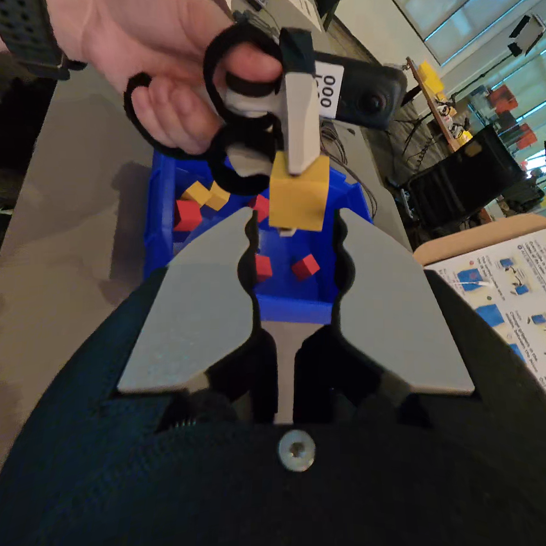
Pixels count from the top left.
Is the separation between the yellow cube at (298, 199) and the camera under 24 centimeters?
yes

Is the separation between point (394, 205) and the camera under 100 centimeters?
yes

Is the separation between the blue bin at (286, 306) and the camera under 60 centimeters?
yes

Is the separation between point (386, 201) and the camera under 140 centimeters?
yes

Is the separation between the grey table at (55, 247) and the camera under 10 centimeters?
no

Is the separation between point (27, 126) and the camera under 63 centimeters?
no

